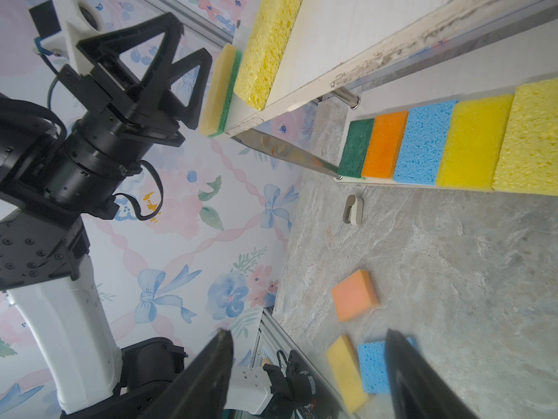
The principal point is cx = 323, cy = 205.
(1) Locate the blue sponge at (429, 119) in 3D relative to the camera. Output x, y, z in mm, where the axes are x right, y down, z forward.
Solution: (194, -135, 376)
